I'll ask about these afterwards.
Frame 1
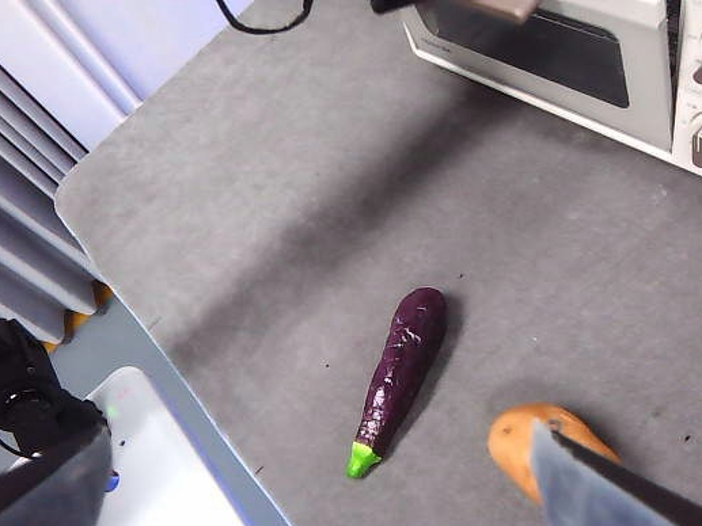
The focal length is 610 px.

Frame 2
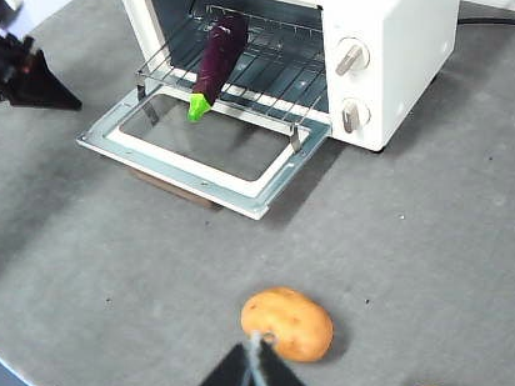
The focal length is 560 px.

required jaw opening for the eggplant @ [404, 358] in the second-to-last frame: 1.5 inches
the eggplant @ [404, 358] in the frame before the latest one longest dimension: 6.4 inches
